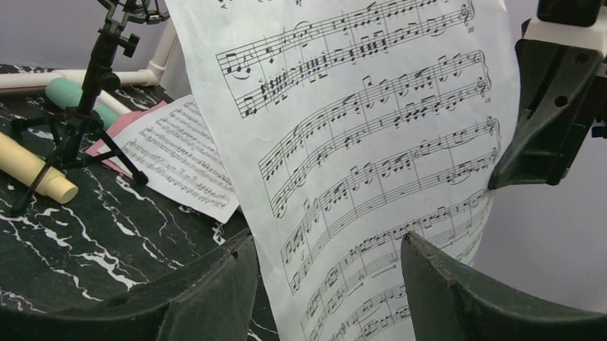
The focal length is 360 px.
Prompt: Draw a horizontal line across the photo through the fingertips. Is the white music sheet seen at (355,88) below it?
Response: No.

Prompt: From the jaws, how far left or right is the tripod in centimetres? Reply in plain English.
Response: 29.1 centimeters to the left to line up with the tripod.

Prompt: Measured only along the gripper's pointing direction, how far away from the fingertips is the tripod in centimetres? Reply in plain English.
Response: Around 24.6 centimeters to go.

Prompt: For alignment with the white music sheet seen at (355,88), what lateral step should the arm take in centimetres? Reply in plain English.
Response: Roughly 1.3 centimeters to the right.

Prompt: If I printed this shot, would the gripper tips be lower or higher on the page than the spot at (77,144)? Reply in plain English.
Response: The gripper tips are lower in the shot.

